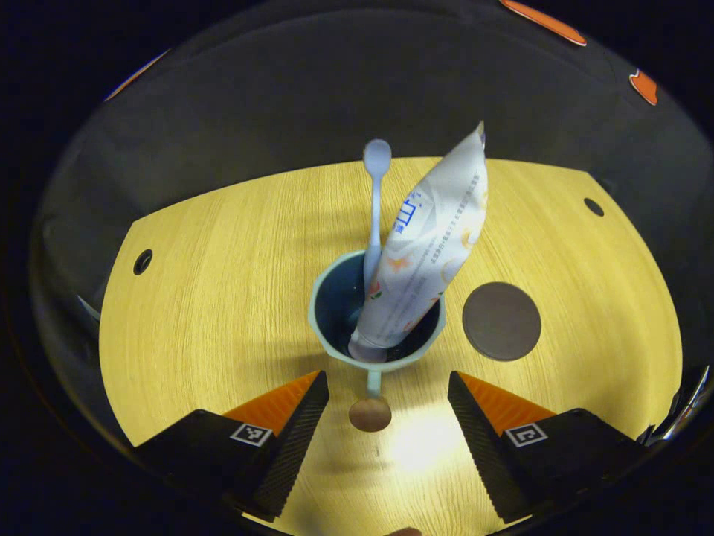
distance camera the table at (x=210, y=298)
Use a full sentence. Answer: Looking through the camera, the table at (x=210, y=298) is about 28 centimetres away.
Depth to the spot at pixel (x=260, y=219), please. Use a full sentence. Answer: The z-distance from the camera to the spot at pixel (x=260, y=219) is 35 centimetres.
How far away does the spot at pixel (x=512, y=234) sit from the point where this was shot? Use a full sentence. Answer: The camera sees the spot at pixel (x=512, y=234) at a depth of 29 centimetres.
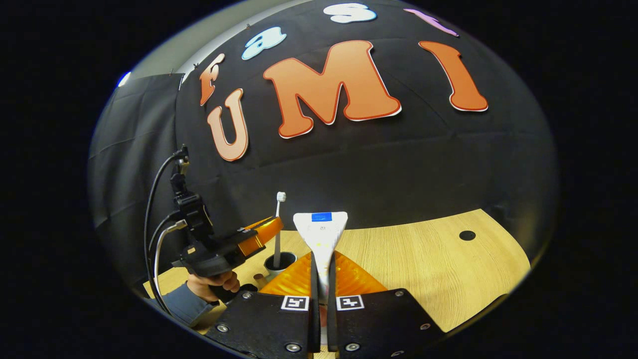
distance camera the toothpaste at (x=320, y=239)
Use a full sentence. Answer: Looking through the camera, the toothpaste at (x=320, y=239) is about 13 centimetres away.
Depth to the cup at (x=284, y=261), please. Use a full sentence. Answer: The z-distance from the camera to the cup at (x=284, y=261) is 32 centimetres.
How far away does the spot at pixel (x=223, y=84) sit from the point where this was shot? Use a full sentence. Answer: The camera sees the spot at pixel (x=223, y=84) at a depth of 47 centimetres.
